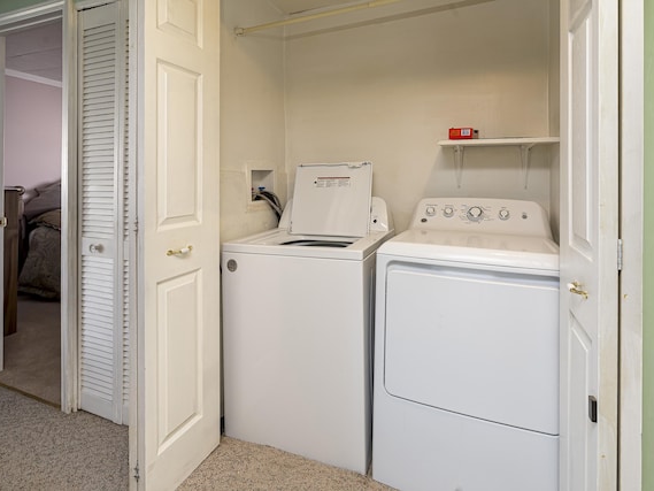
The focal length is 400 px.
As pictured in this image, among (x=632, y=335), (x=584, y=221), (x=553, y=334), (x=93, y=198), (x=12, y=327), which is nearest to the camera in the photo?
(x=632, y=335)

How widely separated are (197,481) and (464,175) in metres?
1.95

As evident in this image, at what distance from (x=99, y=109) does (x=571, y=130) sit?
2065mm

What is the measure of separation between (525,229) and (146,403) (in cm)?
180

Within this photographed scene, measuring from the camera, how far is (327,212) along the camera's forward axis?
2263mm

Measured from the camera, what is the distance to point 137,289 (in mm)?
1437

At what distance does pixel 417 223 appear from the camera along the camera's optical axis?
2.15m

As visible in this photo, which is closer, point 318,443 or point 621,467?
point 621,467

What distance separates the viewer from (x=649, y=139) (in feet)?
2.72

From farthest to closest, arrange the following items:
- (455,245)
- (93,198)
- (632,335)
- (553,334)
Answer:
(93,198), (455,245), (553,334), (632,335)

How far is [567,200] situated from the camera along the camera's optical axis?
3.72 ft

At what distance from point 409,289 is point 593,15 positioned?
98 cm

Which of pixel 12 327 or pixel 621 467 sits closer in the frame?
pixel 621 467

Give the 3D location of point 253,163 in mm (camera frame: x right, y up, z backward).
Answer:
(-407, 454, -2238)

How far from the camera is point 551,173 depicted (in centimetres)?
200

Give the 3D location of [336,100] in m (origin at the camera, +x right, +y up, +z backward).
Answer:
(0.06, 0.90, -2.50)

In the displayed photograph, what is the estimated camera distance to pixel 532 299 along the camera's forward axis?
1.32 meters

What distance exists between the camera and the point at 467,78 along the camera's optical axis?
217cm

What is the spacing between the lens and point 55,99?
4900mm

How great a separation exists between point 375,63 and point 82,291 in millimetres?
2049

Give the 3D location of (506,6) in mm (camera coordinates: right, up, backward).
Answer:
(943, 1256, -2071)

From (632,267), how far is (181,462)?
1.66 metres

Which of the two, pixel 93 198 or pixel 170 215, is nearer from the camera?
pixel 170 215
